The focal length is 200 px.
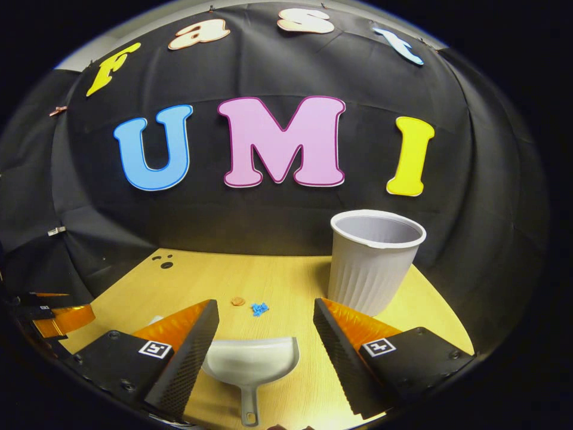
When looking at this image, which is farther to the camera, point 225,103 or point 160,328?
point 225,103

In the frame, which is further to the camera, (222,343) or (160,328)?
(222,343)

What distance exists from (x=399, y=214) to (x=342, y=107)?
449 millimetres

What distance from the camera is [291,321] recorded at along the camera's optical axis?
412mm

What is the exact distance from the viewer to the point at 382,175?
558 millimetres

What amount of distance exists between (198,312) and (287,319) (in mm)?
383

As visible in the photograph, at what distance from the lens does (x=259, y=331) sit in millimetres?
375

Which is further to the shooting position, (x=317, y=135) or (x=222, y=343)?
(x=317, y=135)

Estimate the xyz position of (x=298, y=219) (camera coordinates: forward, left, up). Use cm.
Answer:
(64.2, -4.2, -1.7)

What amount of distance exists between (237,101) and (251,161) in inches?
8.81

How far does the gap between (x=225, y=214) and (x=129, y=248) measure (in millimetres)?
545

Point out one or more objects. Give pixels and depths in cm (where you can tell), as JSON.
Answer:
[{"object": "white dustpan", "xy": [250, 365]}, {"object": "orange-brown scrap", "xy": [237, 301], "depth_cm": 46.4}, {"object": "white ribbed bin", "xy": [373, 260], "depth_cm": 32.2}]

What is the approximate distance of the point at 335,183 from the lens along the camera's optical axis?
578 mm

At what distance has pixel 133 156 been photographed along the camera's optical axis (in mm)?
496

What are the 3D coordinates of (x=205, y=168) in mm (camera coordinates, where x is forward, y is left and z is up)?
(565, 260, 174)

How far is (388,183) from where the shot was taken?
22.08 inches

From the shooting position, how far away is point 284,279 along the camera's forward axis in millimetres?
592

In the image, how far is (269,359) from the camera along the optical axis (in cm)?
28.7
